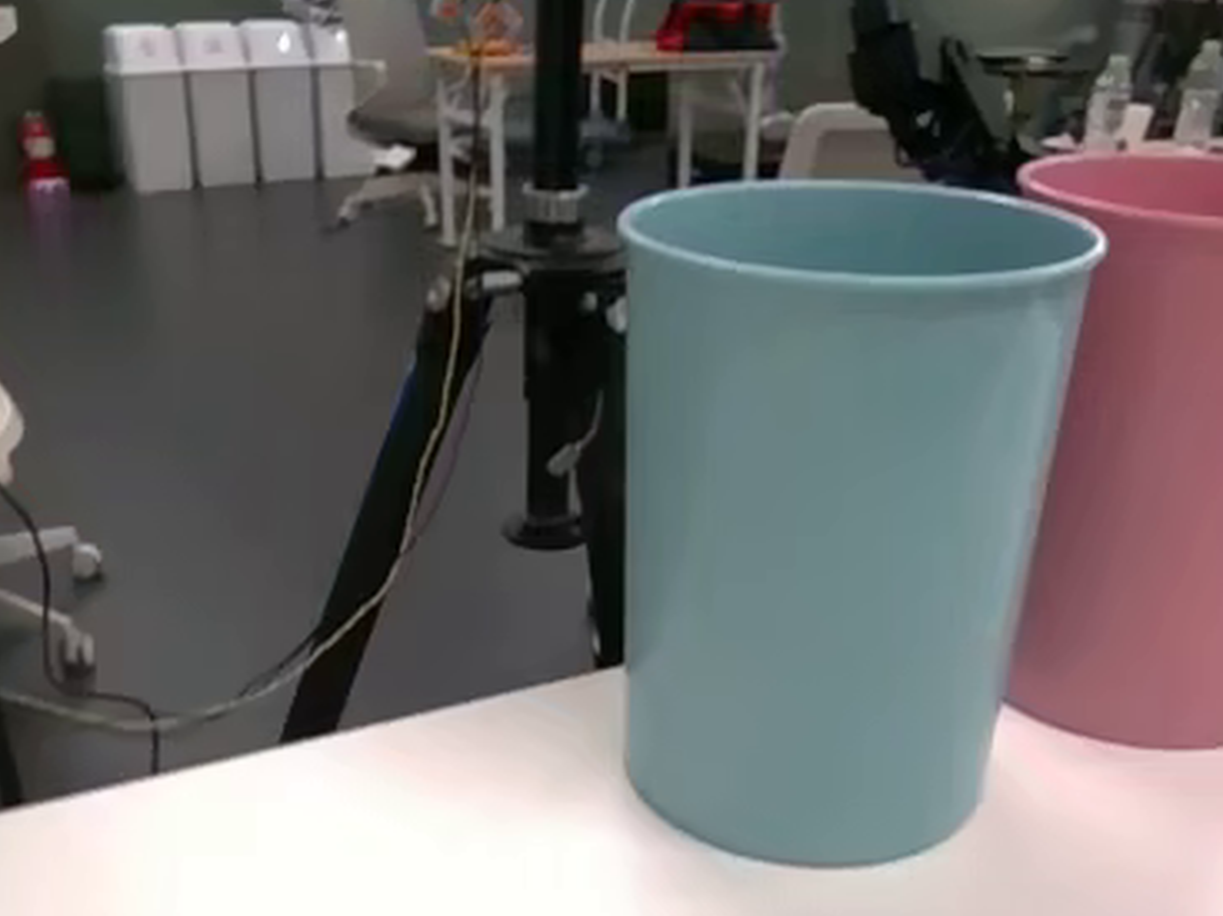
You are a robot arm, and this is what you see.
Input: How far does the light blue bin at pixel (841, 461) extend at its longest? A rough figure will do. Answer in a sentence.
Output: Along its longest axis, the light blue bin at pixel (841, 461) measures 0.27 m.
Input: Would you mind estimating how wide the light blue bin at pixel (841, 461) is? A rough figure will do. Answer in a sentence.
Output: The true width of the light blue bin at pixel (841, 461) is 0.14 m.
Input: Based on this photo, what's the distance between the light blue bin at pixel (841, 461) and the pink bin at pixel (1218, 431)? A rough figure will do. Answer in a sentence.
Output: The pink bin at pixel (1218, 431) lies at a distance from the light blue bin at pixel (841, 461) of about 0.18 m.
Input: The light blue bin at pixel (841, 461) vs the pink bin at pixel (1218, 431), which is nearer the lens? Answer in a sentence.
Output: Comparing how far the light blue bin at pixel (841, 461) and the pink bin at pixel (1218, 431) are from the camera, the nearer is the light blue bin.
